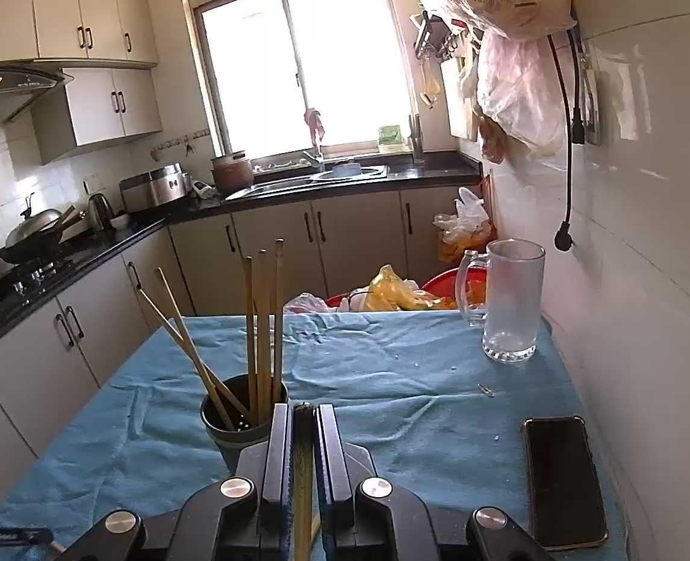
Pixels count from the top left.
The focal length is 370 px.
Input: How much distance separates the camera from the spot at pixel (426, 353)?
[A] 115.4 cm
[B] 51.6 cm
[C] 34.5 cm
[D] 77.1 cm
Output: [B] 51.6 cm
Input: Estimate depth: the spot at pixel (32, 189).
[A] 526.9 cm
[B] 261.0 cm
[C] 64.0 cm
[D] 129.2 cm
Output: [D] 129.2 cm
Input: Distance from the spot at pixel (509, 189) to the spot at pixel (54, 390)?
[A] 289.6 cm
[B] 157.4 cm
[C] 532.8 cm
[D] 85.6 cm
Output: [B] 157.4 cm
